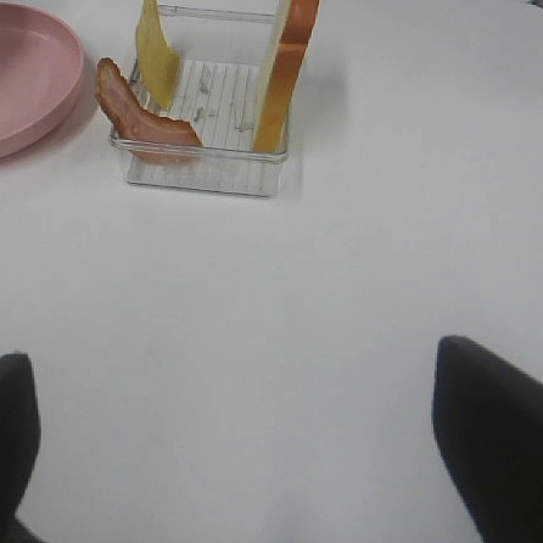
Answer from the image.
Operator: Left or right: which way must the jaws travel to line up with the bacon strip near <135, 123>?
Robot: left
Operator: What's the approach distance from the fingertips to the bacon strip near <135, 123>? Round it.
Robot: 37 centimeters
